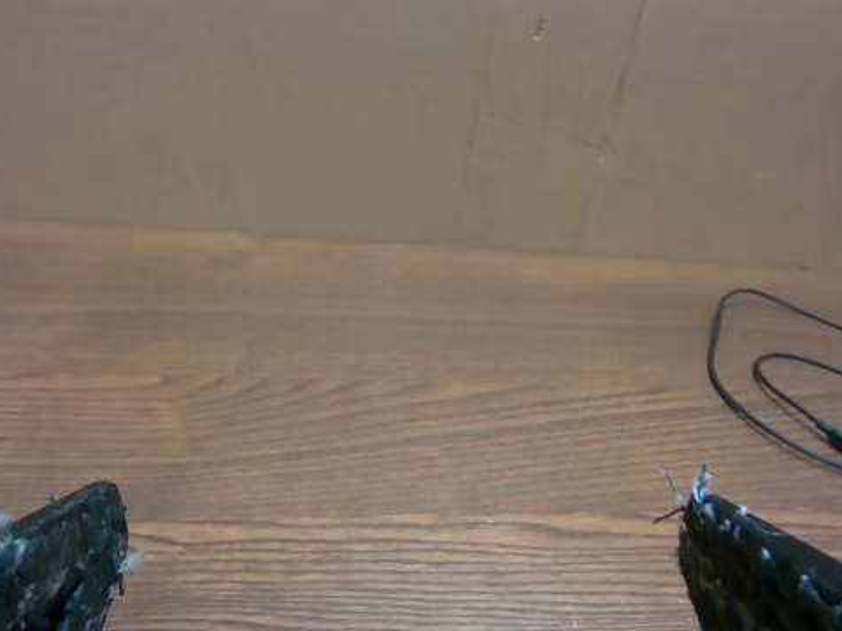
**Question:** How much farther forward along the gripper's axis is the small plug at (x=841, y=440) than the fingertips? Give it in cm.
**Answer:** 24.8 centimetres.

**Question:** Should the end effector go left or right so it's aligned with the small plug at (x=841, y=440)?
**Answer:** Right.

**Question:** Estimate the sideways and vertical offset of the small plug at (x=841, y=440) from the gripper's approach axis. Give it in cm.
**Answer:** Right by 30.2 centimetres / down by 18.1 centimetres.

